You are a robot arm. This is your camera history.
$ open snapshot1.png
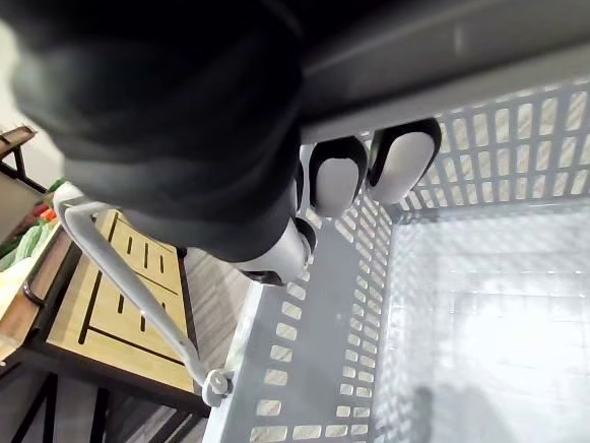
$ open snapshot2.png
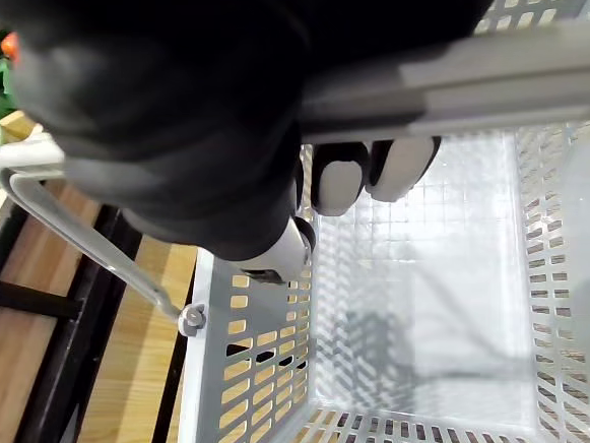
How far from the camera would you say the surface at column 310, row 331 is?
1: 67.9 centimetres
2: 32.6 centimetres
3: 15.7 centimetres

2

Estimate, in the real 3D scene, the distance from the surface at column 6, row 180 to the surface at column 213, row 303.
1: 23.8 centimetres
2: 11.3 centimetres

2

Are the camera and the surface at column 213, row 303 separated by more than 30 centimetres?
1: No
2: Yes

1

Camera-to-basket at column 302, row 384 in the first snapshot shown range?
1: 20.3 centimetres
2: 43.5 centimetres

1

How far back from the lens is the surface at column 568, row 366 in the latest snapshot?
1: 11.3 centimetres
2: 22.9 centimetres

2

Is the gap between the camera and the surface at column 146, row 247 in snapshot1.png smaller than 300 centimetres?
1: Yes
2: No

1

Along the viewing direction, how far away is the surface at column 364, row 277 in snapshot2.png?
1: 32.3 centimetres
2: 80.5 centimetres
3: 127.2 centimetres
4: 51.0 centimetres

1

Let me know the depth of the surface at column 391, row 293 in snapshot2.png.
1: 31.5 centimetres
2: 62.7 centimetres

1

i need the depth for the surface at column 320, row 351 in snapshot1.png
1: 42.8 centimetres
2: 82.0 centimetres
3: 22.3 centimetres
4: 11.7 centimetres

3

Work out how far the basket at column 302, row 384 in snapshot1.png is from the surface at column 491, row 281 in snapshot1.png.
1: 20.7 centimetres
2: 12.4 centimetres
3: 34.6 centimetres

1

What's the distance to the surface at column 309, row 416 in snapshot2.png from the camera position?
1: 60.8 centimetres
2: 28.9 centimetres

2

